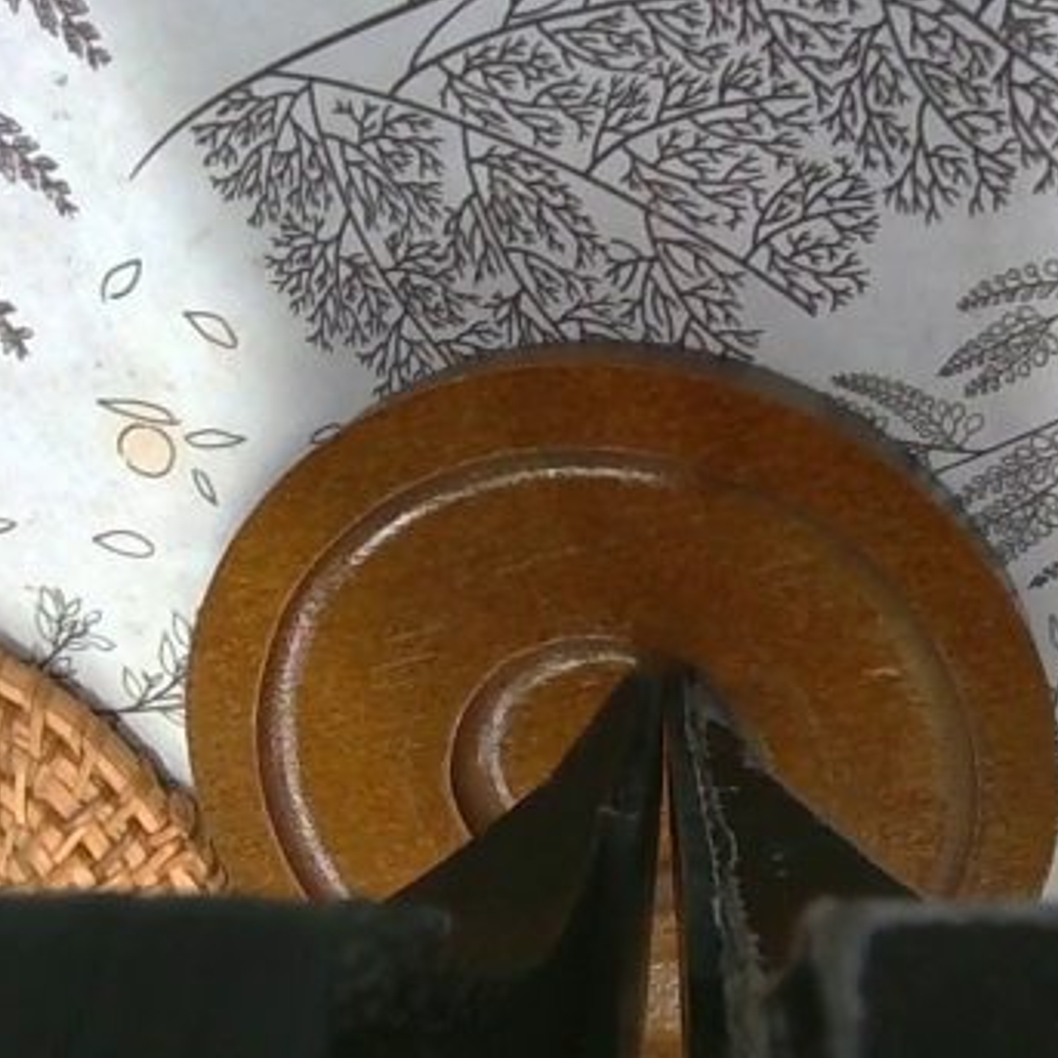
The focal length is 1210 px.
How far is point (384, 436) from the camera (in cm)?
13.8
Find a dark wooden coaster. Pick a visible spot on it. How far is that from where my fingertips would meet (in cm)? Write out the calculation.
Where the fingertips would meet: pixel (665, 705), depth ≈ 14.9 cm
Dark wooden coaster: pixel (547, 522), depth ≈ 14.1 cm
Forward = object depth - fingertip depth = 14.1 - 14.9 = -0.8 cm
Right of the fingertips ≈ -1.4 cm
Down from the fingertips ≈ -2.2 cm
Total distance = √(forward² + right² + down²) = √((-0.8)² + (-1.4)² + (-2.2)²) = 2.7 cm
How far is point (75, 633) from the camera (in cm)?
16.4
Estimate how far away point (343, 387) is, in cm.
14.6
